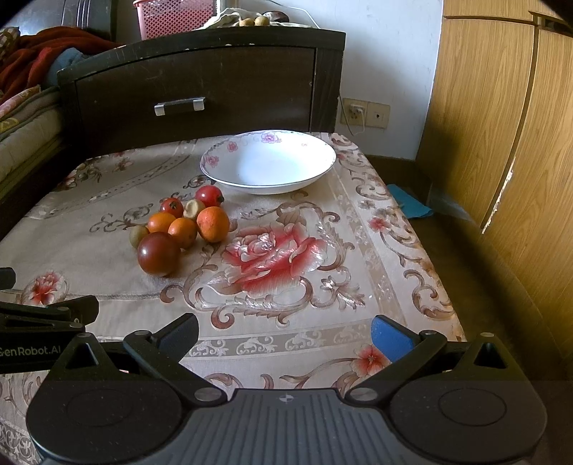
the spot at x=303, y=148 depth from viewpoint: 36.7 cm
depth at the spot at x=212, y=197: 27.9 cm
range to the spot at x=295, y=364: 16.7 cm
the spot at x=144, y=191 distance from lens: 32.6 cm
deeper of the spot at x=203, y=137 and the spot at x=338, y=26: the spot at x=338, y=26
